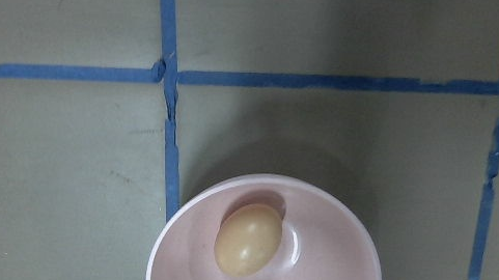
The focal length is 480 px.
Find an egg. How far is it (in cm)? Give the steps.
Location: (248, 240)
Opposite edges: (247, 204), (247, 275)
Size in the image = 275 - 204 = 71 px
Real size: about 4.9 cm
Distance from the camera = focal length * real size / size in the image = 480 * 4.9 / 71 = 33.1 cm
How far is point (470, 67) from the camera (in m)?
0.339
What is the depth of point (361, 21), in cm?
32.8
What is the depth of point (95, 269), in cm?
37.6
